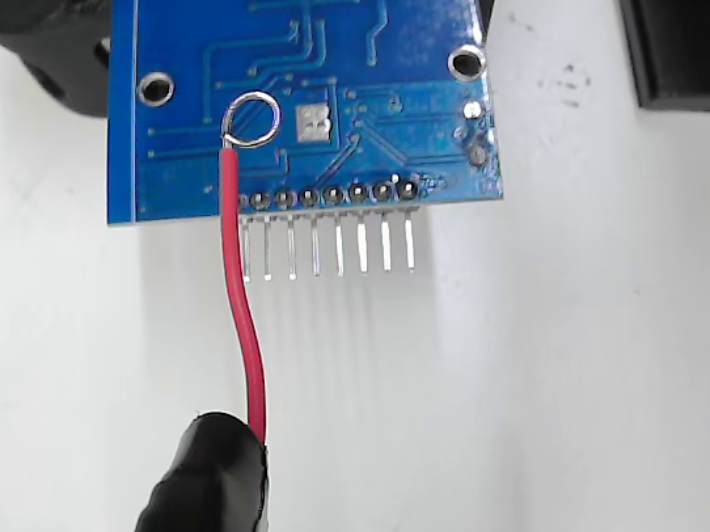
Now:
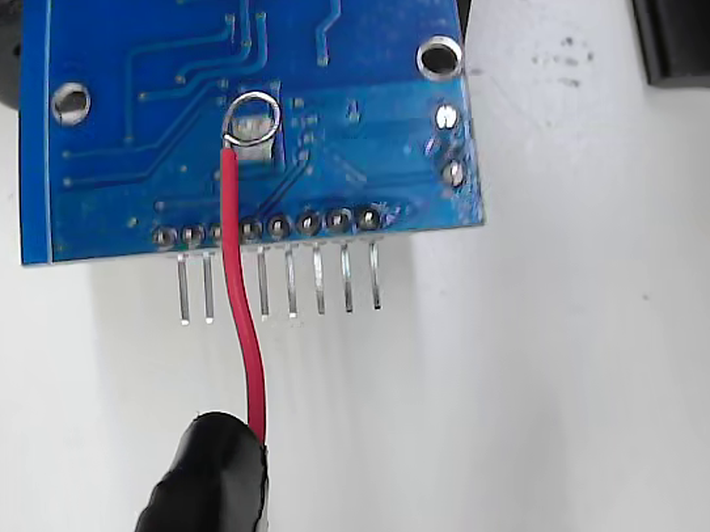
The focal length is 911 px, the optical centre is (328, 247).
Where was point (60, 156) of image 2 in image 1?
[146, 132]
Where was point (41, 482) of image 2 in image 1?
[84, 451]
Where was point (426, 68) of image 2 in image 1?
[456, 71]
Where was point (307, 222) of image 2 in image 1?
[357, 190]
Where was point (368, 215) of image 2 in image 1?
[408, 186]
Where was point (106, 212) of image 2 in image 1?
[185, 180]
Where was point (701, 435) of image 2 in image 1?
[686, 415]
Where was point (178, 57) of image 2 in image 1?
[250, 53]
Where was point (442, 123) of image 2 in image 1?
[469, 114]
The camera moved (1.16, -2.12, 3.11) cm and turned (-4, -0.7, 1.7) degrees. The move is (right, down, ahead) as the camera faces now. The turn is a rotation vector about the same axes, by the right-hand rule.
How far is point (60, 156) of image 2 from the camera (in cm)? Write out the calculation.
In image 1: (146, 132)
Lens distortion: too large to triangulate
Depth ≈ 16.7 cm
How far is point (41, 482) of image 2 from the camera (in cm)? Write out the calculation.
In image 1: (84, 451)
Lens distortion: too large to triangulate
Depth ≈ 24.3 cm
